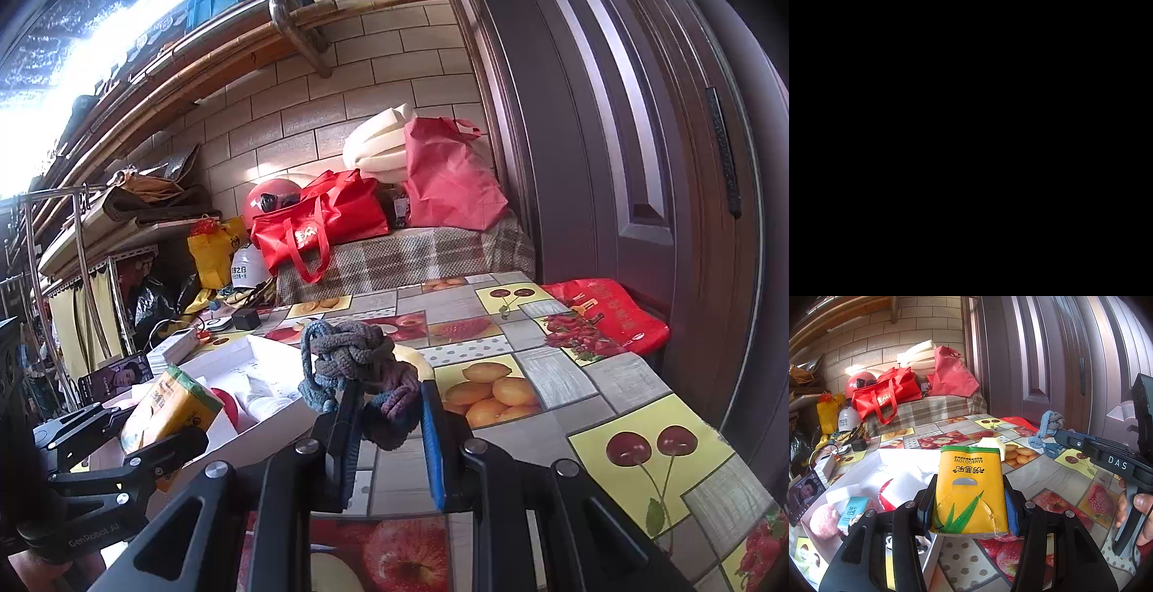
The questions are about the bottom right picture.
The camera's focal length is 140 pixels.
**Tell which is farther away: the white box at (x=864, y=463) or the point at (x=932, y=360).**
The point at (x=932, y=360).

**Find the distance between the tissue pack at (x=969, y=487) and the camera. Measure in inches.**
3.7in.

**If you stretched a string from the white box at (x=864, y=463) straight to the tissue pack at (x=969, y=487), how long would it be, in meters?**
0.342m.

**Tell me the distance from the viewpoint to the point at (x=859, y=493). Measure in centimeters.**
22.0cm.

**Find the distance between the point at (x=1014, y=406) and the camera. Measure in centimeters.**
91.6cm.

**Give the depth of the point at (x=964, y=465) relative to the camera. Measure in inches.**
4.1in.

